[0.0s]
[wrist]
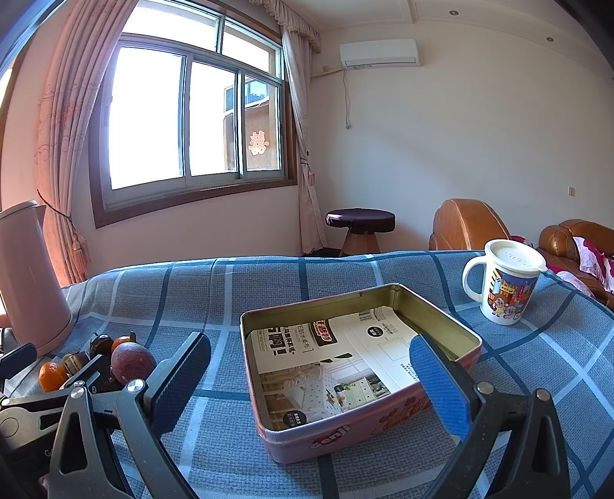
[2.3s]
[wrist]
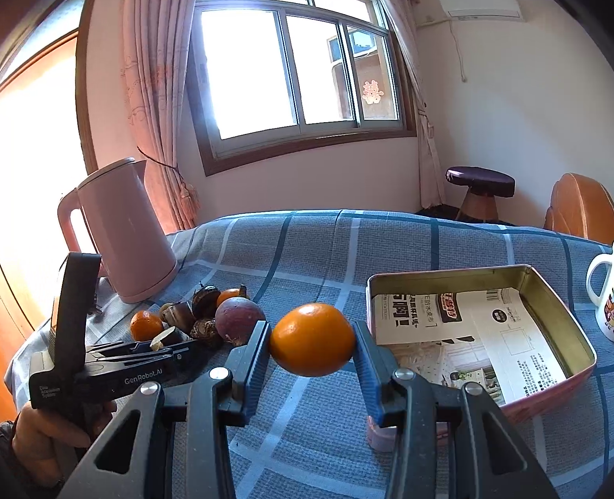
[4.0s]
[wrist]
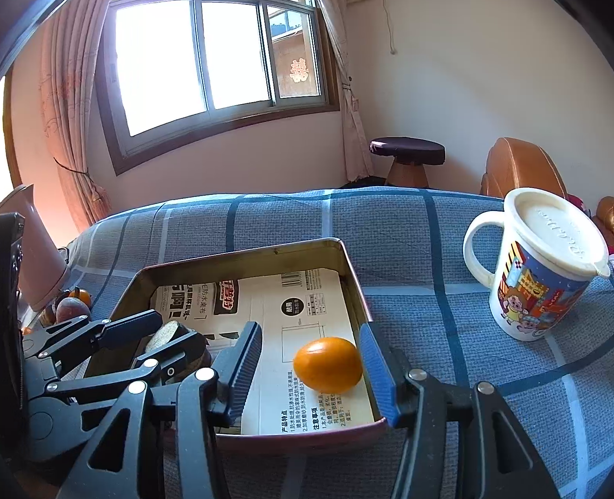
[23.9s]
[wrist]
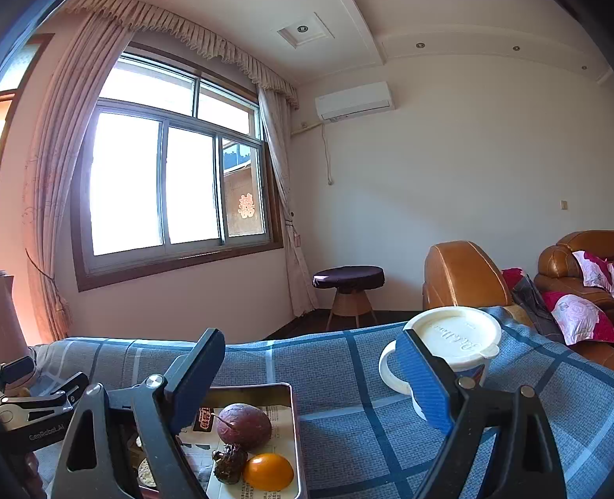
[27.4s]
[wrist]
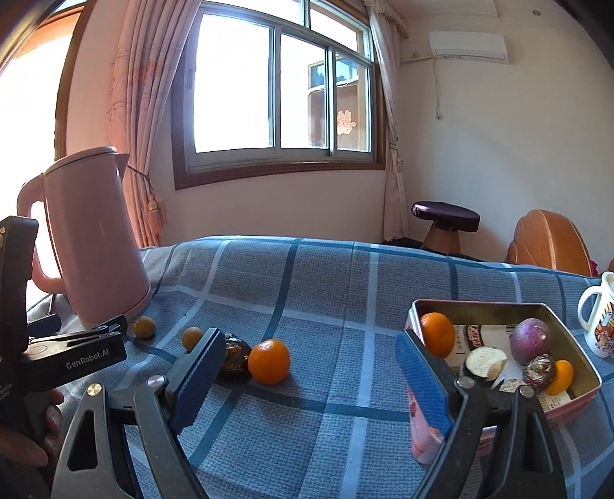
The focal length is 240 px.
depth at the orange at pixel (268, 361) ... 0.18 metres
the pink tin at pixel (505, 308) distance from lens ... 0.20 metres
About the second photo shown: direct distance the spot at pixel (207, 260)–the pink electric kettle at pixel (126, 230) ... 0.15 metres
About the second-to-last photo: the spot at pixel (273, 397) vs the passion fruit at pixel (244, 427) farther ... the spot at pixel (273, 397)
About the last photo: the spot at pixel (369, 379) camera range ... 0.18 metres
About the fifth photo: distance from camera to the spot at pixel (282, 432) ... 0.14 metres
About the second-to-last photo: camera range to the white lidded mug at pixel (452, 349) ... 0.17 metres
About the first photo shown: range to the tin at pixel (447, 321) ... 0.20 metres
